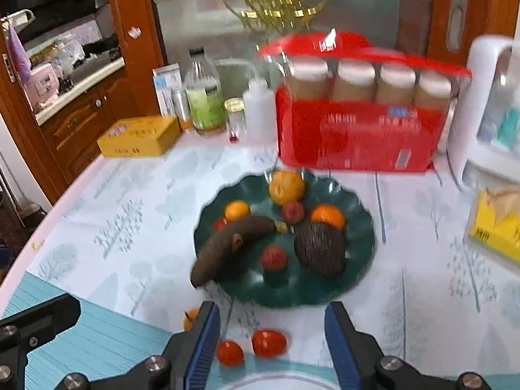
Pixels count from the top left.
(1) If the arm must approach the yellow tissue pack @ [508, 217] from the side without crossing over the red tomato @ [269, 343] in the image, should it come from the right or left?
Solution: right
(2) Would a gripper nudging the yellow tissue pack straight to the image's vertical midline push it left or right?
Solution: left
